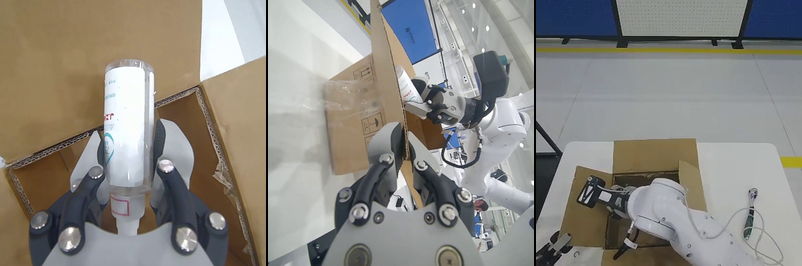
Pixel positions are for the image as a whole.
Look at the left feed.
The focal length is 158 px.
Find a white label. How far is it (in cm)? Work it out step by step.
Position in the image: (127, 106)
Edge pixels: (123, 186), (124, 67)
Size in pixels = √((124 − 123)² + (186 − 67)²) = 119 px
Real size ≈ 7.8 cm
Distance = focal length × real size / size in pixels = 158 × 7.8 / 119 = 10.4 cm
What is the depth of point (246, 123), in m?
0.192
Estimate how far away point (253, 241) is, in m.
0.205
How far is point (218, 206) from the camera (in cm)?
27.2
